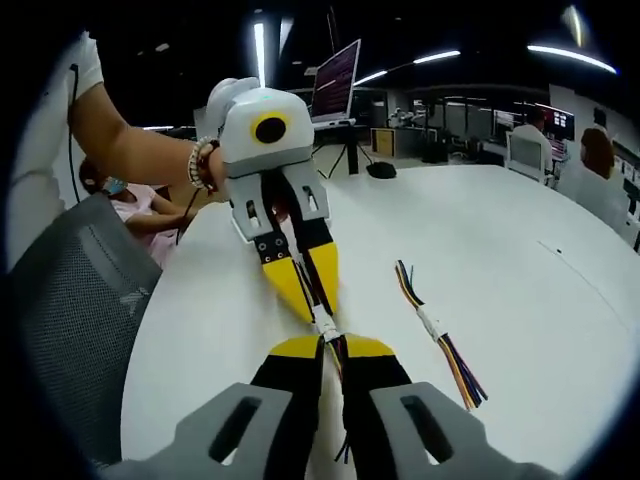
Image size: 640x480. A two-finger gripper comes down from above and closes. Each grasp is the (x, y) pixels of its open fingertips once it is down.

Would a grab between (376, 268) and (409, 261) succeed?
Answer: No

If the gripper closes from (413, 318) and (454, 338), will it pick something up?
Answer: No

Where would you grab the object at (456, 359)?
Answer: [[411, 336], [452, 320]]

